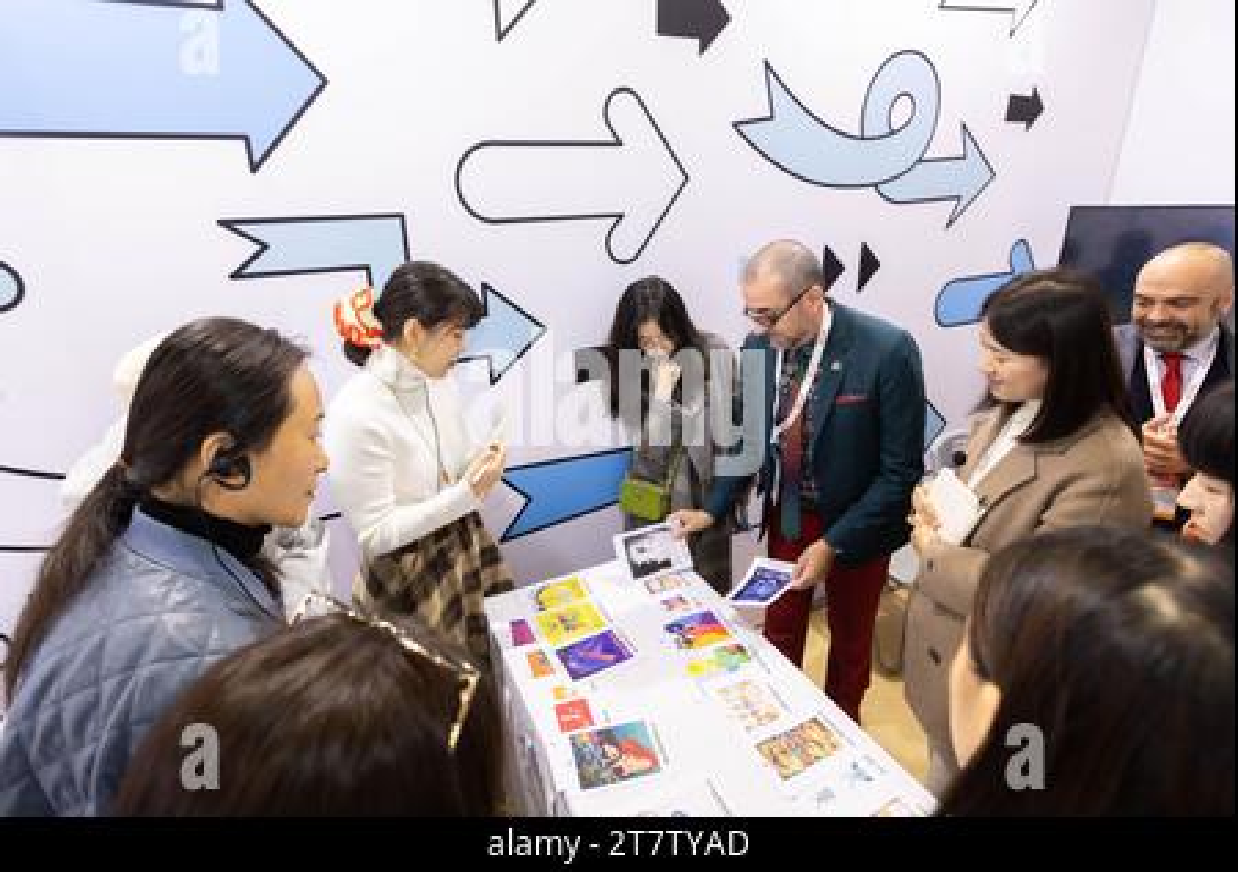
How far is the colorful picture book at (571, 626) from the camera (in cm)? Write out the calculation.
Edge pixels: (538, 633), (602, 611)
True size ≈ 17.7 cm
Apparent size = √((602 - 538)² + (633 - 611)²) = 68 px
Focal length ≈ 720 px
Depth = focal length · true size / apparent size = 720 · 17.7 / 68 = 187.4 cm
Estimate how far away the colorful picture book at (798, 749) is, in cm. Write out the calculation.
Edge pixels: (767, 764), (833, 731)
True size ≈ 15.0 cm
Apparent size = √((833 - 767)² + (764 - 731)²) = 74 px
Depth = focal length · true size / apparent size = 720 · 15.0 / 74 = 145.9 cm
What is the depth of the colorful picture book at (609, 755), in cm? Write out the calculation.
Edge pixels: (574, 763), (658, 744)
True size ≈ 17.3 cm
Apparent size = √((658 - 574)² + (763 - 744)²) = 86 px
Depth = focal length · true size / apparent size = 720 · 17.3 / 86 = 144.8 cm
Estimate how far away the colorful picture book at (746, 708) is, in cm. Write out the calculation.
Edge pixels: (731, 682), (770, 725)
True size ≈ 12.8 cm
Apparent size = √((770 - 731)² + (725 - 682)²) = 58 px
Depth = focal length · true size / apparent size = 720 · 12.8 / 58 = 158.9 cm
